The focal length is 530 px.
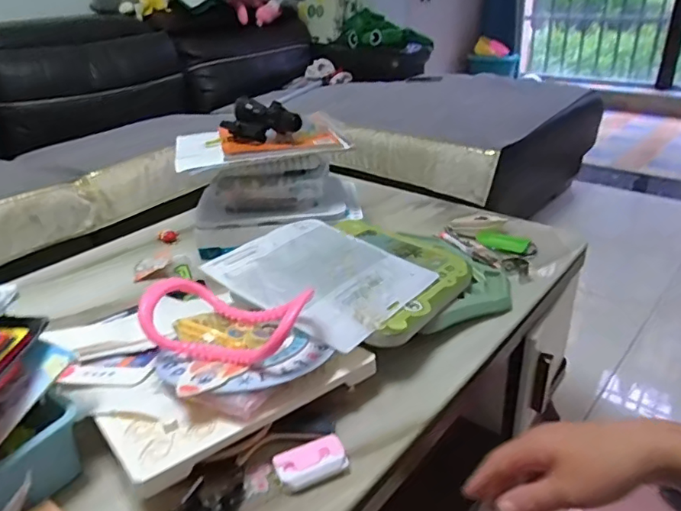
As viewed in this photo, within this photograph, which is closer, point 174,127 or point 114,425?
point 114,425

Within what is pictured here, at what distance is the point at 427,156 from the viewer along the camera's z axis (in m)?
1.639

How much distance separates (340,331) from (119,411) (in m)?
0.248

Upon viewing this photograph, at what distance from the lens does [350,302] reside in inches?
25.64

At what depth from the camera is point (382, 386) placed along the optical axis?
0.629m

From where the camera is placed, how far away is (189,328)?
628 millimetres

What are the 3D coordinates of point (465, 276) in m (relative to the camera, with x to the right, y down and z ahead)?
(0.187, 0.031, 0.786)

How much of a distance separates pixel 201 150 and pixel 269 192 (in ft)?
0.452

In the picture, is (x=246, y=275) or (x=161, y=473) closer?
(x=161, y=473)

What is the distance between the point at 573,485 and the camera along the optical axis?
1.170 feet

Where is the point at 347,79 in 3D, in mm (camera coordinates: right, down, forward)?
(35, -848, 2519)

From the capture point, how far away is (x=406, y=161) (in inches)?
66.55

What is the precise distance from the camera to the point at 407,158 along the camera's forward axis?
5.533 feet

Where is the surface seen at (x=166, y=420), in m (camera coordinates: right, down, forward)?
(-0.176, 0.168, 0.535)

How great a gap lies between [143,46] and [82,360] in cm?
178.4

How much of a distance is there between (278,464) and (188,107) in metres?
2.122

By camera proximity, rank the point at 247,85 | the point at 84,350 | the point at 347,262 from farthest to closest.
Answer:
the point at 247,85 → the point at 347,262 → the point at 84,350

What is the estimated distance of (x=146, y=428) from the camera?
52.0cm

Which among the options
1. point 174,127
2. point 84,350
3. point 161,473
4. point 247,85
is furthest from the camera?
point 247,85

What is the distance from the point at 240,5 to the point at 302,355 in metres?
2.323

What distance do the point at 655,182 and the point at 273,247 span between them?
2.077 metres

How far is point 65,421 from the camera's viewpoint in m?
0.508

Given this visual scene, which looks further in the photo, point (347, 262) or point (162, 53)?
point (162, 53)
